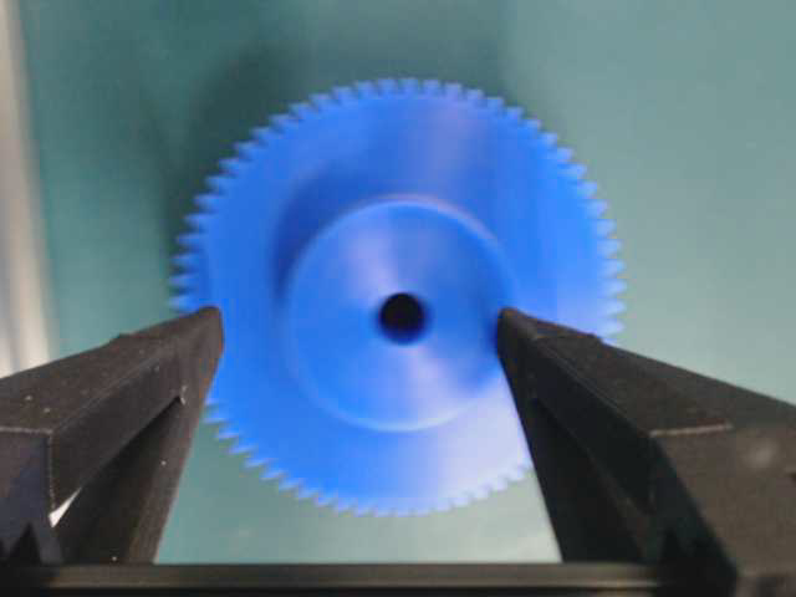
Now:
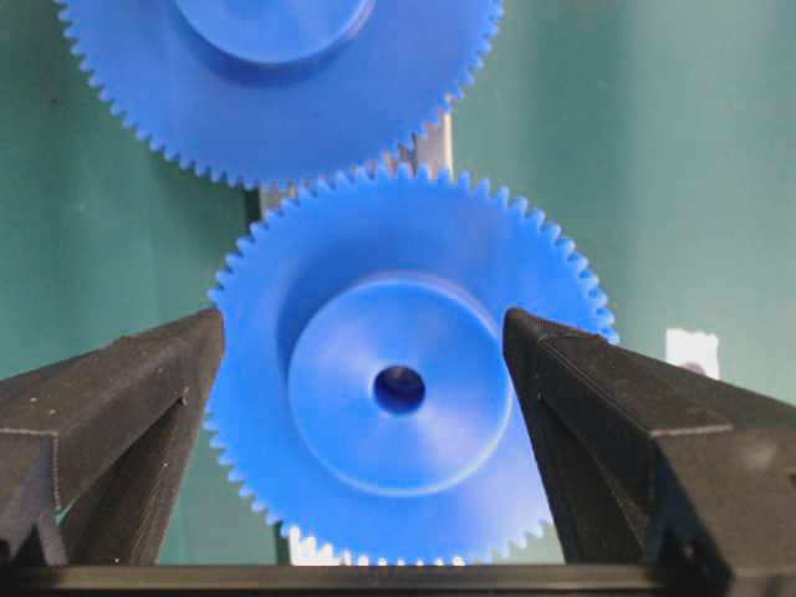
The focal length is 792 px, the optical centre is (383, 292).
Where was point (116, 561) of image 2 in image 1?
on the gripper
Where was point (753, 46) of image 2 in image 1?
out of view
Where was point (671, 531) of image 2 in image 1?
on the gripper
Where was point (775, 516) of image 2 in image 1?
on the gripper
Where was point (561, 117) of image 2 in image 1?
out of view
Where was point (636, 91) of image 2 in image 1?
out of view
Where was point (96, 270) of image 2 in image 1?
out of view
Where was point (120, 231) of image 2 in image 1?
out of view
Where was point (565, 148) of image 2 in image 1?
out of view
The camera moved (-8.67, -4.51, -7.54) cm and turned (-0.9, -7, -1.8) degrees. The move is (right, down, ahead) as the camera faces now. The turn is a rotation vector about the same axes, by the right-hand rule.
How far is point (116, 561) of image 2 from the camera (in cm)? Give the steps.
In image 1: it moves with the camera, so can't triangulate
Estimated depth ≈ 12.3 cm
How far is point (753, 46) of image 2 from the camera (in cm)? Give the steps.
In image 1: out of view, so can't triangulate
Estimated depth ≈ 25.6 cm
